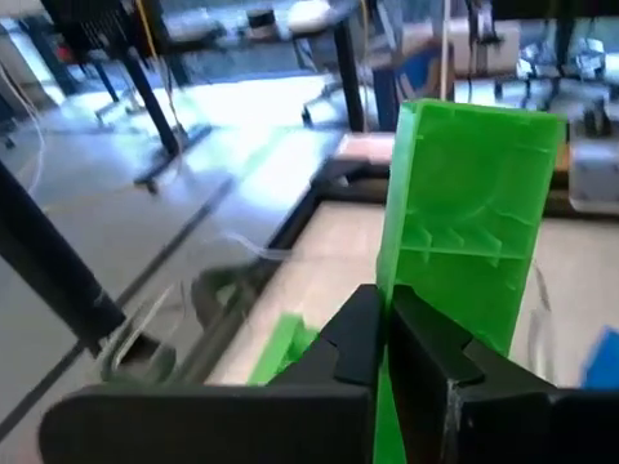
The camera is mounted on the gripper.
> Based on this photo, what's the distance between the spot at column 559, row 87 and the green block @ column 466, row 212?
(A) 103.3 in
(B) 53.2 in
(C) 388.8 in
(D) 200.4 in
(A)
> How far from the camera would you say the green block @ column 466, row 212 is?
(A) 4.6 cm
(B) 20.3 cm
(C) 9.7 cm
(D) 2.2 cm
(C)
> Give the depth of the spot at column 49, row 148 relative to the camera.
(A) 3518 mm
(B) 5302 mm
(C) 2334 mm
(A)
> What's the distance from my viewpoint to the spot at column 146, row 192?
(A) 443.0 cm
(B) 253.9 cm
(B)
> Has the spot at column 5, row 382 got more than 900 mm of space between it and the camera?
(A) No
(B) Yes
(B)
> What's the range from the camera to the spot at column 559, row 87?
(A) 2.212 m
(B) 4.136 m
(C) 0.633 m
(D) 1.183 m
(A)
